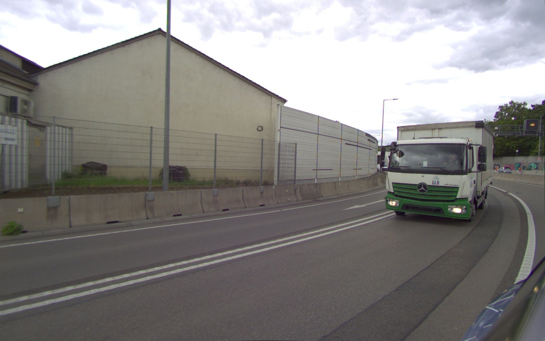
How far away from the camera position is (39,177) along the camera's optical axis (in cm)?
1074

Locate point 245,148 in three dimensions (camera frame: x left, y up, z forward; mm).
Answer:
(1458, 1131, 17416)

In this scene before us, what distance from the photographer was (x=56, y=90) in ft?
51.0

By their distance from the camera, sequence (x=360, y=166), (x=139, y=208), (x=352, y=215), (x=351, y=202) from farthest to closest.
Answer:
(x=360, y=166)
(x=351, y=202)
(x=352, y=215)
(x=139, y=208)

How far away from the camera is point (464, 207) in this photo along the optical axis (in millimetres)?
7877

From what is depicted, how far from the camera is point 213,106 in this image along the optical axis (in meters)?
17.0

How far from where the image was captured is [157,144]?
1641cm

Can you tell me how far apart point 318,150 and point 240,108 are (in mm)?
5623

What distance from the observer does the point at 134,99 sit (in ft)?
53.3

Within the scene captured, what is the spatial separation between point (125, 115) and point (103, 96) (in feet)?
5.01

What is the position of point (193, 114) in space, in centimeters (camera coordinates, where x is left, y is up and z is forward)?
(449, 305, 1680)

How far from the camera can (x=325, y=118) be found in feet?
62.4

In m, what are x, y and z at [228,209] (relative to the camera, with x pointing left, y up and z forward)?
(1.58, -1.61, 11.06)

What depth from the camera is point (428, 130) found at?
32.4 feet

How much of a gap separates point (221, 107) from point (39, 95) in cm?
983

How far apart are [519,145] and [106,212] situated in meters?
88.9

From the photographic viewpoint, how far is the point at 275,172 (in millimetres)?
15437

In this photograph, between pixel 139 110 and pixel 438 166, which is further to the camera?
pixel 139 110

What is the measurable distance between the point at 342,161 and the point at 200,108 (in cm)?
1125

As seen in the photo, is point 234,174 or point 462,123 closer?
point 462,123

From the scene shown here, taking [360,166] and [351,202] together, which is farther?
[360,166]

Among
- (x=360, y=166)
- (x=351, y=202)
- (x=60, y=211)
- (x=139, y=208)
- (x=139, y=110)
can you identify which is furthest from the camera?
(x=360, y=166)

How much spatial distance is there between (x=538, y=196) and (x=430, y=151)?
10514mm
